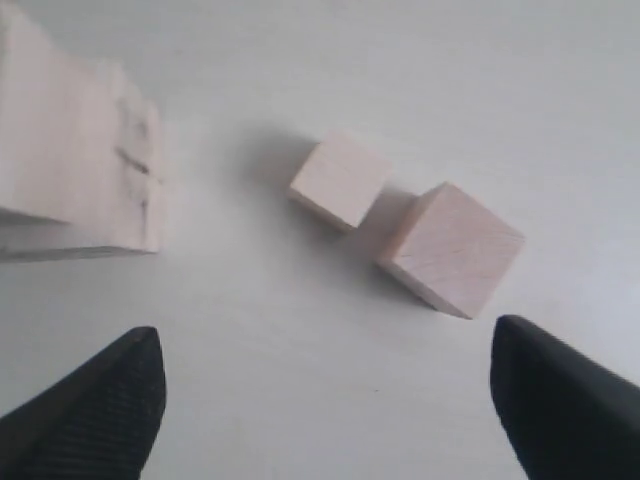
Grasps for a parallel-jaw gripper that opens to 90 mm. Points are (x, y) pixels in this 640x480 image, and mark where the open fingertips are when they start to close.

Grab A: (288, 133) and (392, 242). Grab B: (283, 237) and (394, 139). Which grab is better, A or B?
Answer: B

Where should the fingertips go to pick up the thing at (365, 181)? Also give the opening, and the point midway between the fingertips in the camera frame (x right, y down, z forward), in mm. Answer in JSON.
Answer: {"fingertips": [[291, 156], [384, 216]], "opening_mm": 63, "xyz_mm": [11, -19, 280]}

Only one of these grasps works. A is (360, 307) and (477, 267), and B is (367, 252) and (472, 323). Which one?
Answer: B

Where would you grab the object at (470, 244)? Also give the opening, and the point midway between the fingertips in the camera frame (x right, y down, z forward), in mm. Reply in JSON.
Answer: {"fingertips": [[388, 212], [498, 292]], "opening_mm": 73, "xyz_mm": [68, 18, 268]}

